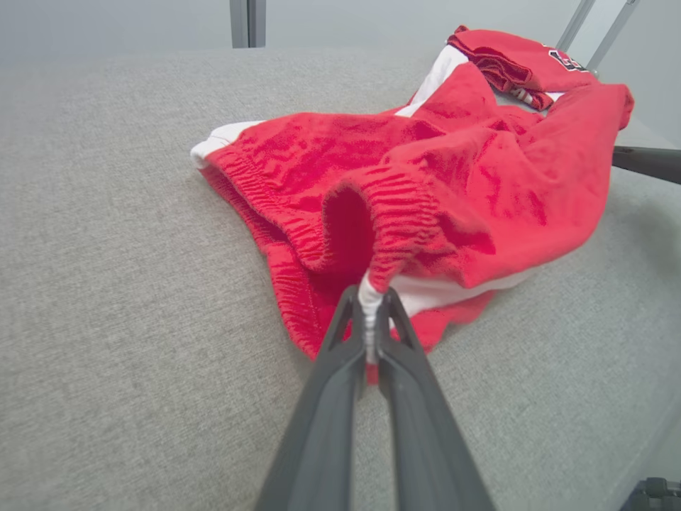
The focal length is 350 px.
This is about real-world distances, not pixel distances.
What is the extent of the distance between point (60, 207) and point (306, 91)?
0.20 meters

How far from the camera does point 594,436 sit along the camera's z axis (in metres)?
0.16

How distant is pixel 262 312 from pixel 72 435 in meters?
0.08

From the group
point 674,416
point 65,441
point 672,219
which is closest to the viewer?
point 65,441

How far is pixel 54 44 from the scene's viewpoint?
1.684ft

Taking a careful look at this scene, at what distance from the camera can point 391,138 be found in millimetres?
211

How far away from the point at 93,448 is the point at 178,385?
0.03 metres

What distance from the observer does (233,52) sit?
35.3 cm

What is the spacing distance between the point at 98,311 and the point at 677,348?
1.108 ft

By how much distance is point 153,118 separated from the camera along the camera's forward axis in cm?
25.2

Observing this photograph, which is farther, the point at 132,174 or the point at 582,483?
the point at 132,174

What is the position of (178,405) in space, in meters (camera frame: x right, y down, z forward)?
(-0.064, 0.059, 0.141)

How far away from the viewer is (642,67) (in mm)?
815

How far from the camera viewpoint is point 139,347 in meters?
0.15

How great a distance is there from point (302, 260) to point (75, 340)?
9.7cm

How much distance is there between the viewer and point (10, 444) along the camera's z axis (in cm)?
12.4

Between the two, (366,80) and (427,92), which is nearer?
(427,92)

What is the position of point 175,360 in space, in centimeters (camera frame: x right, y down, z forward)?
(-6.8, 4.4, 15.0)

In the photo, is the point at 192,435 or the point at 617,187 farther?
the point at 617,187

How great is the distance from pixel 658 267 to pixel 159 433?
35.8 cm

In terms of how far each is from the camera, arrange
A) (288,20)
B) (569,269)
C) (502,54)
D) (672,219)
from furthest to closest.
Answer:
(288,20) > (502,54) > (672,219) > (569,269)

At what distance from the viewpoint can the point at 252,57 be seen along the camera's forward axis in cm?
34.9

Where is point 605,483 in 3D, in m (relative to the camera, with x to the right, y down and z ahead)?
(0.127, 0.110, 0.146)
